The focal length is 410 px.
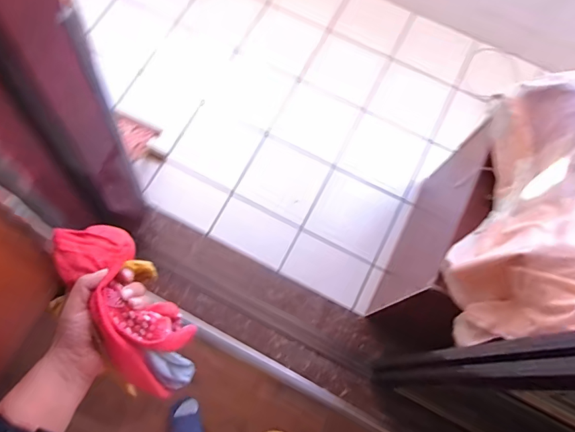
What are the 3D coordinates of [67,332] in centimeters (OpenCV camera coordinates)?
(-24.5, 12.9, 42.0)

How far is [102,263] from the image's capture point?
456 mm

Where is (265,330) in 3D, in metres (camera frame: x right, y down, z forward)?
(-0.087, 0.429, 1.500)

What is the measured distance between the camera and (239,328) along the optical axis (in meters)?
1.477

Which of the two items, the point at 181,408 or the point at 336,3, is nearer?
the point at 181,408

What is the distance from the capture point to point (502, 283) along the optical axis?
0.992 meters

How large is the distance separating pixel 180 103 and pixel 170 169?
0.327 meters

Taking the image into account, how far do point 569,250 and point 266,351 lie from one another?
0.970 metres

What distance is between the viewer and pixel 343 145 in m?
1.914

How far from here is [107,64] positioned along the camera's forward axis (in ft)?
5.927

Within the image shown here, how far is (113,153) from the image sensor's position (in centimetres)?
112.2

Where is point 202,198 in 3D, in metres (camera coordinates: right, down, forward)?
(-0.355, -0.066, 1.689)

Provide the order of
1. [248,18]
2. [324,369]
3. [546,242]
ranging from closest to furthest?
[546,242], [324,369], [248,18]

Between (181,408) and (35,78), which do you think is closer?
(35,78)

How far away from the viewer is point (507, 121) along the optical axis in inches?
48.35

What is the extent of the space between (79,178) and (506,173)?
1108 millimetres

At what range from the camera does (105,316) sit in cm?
42.6

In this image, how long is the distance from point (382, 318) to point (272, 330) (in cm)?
39.4

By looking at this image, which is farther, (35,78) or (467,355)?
(467,355)

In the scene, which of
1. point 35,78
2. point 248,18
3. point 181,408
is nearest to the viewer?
point 35,78

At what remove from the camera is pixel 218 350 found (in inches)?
55.99

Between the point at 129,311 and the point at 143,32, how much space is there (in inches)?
73.73

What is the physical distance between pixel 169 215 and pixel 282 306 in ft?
1.832
